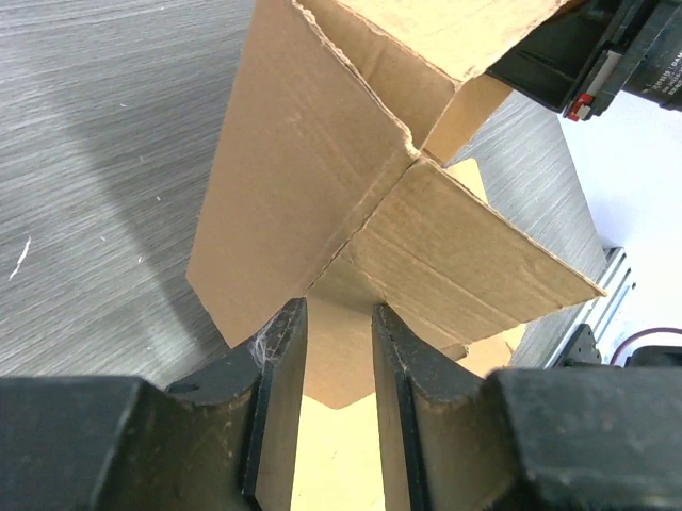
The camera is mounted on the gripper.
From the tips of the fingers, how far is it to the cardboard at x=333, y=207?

3.9 cm.

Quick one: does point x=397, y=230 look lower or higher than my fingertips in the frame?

Higher.

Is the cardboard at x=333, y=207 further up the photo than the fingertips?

Yes.

